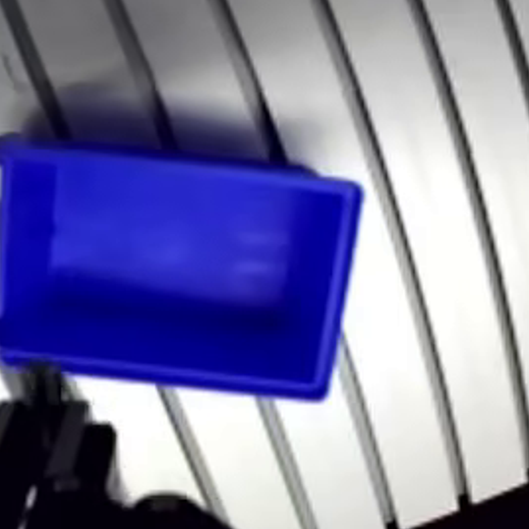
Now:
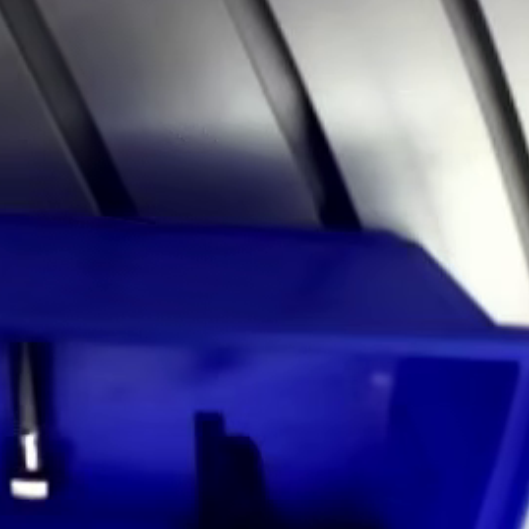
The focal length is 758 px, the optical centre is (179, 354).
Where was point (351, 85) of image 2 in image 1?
[283, 91]
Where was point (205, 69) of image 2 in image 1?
[217, 82]
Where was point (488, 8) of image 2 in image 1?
[354, 58]
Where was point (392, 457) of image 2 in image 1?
[301, 277]
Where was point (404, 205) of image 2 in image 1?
[310, 154]
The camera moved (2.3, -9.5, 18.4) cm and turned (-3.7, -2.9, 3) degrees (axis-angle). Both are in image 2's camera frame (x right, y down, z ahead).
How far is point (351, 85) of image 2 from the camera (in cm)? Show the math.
In image 1: (283, 91)
Lens distortion: too large to triangulate
Depth ≈ 17.1 cm
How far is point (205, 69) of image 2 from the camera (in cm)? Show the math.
In image 1: (217, 82)
Lens distortion: too large to triangulate
Depth ≈ 17.1 cm
